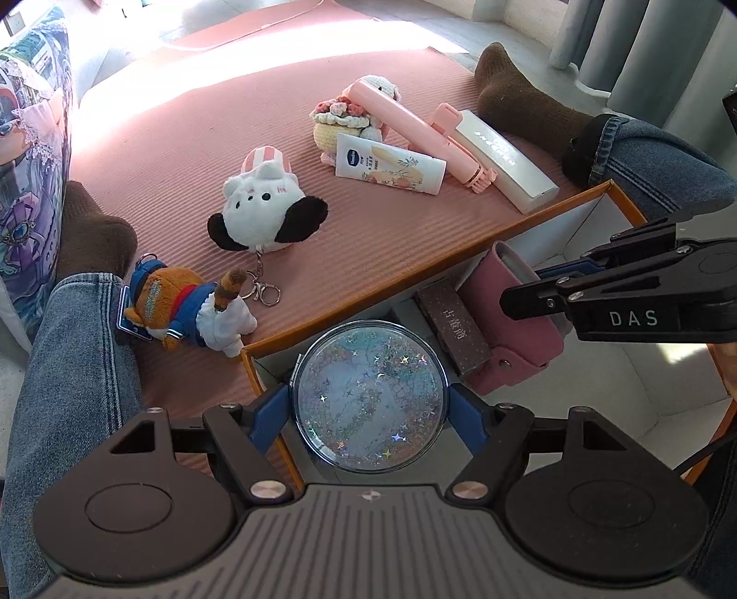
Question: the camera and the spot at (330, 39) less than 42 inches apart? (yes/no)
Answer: Yes.

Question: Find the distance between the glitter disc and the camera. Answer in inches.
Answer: 5.1

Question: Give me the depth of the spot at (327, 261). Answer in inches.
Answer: 11.4

